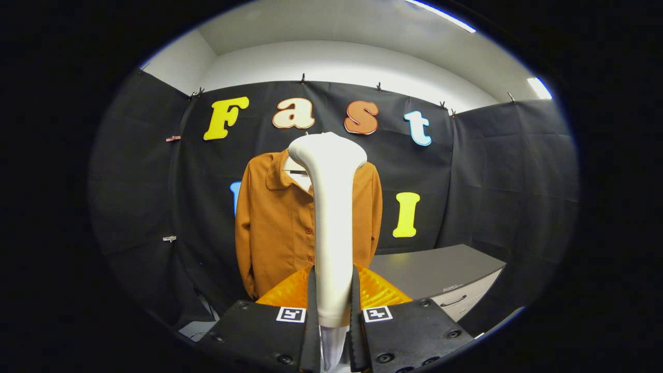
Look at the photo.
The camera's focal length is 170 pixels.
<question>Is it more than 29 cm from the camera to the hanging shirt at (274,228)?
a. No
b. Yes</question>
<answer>b. Yes</answer>
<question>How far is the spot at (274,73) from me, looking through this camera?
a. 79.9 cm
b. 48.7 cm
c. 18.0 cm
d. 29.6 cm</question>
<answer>a. 79.9 cm</answer>
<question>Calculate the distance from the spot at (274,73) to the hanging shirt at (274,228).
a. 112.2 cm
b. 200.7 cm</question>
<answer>a. 112.2 cm</answer>
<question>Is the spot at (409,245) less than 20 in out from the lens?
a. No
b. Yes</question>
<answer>a. No</answer>
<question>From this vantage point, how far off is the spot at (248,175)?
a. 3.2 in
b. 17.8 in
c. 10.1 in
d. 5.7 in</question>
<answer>b. 17.8 in</answer>
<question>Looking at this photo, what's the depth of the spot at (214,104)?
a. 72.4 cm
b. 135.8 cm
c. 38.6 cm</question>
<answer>a. 72.4 cm</answer>
